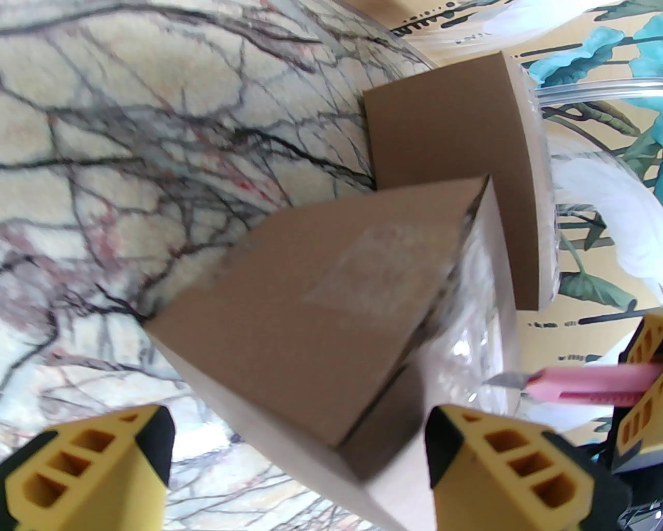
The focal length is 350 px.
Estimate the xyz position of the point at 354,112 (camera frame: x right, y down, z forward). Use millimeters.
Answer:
(55, -148, 336)

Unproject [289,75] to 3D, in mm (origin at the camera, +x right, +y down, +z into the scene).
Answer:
(-10, -159, 279)

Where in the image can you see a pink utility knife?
(584, 388)

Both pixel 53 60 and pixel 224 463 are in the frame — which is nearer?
pixel 53 60

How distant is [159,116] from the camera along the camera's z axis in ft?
0.663

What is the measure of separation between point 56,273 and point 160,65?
0.508ft

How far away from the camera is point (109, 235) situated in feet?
0.598

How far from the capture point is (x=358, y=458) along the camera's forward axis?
0.074 m

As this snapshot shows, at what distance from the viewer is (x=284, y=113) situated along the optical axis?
0.274 metres

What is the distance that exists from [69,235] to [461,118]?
312 millimetres

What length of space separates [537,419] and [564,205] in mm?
549

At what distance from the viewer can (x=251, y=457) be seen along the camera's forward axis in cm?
24.2

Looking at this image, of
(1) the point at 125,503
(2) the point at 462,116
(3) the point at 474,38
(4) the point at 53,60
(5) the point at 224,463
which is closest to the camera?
(1) the point at 125,503

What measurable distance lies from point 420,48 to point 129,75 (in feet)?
1.627

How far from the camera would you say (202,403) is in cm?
21.7

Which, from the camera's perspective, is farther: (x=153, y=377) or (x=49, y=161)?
(x=153, y=377)

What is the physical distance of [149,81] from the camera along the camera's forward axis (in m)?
0.196

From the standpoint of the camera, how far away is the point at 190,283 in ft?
0.714
